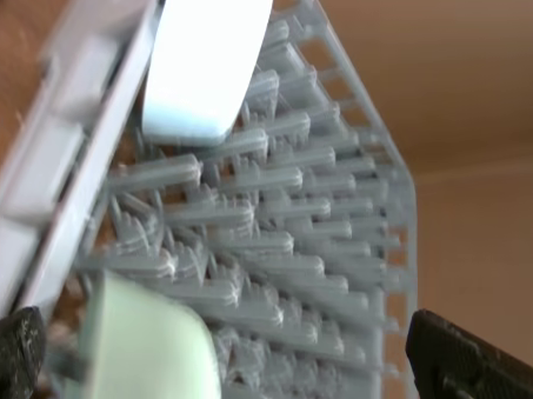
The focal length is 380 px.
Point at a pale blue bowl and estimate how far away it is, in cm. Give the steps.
Location: (205, 53)
Opposite edges: (153, 45), (253, 70)
Span in the image = √((253 − 153)² + (70 − 45)²) = 103 px
True span ≈ 5.0 cm
Depth = focal length × true span / span in the image = 380 × 5.0 / 103 = 18.4 cm
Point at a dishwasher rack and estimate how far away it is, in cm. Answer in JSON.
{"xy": [311, 212], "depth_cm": 42.0}
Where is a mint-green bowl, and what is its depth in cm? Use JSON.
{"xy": [147, 341], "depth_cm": 13.3}
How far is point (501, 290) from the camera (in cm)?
59.5
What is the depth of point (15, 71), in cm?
22.2
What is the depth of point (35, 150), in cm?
17.6
